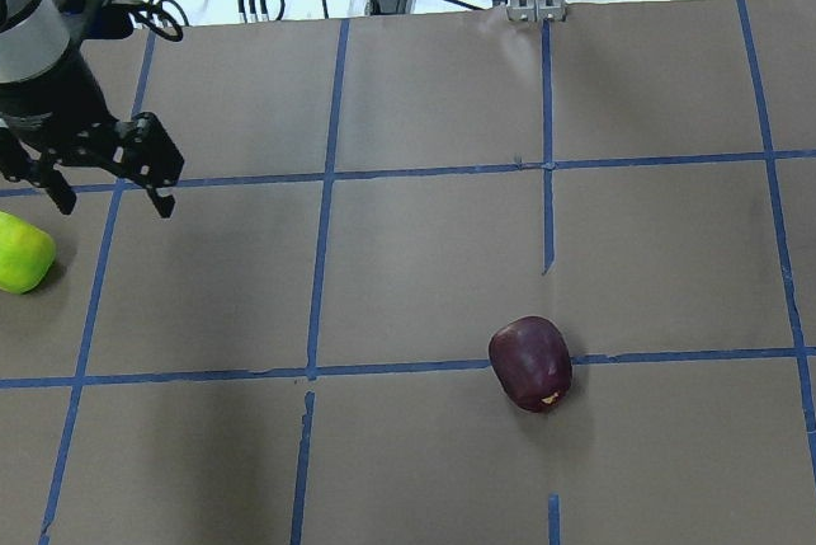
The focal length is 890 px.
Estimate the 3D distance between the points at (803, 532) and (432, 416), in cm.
36.5
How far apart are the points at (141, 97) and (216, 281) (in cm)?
28.2
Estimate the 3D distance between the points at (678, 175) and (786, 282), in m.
0.169
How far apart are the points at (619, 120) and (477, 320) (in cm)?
29.4
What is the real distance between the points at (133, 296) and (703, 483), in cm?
62.3
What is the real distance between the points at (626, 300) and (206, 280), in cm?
44.7
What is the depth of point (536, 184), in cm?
97.7
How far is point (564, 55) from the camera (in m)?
1.042
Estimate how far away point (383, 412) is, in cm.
86.9
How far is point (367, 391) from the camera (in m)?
0.881
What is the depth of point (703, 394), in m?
0.862
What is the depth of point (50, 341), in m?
0.925
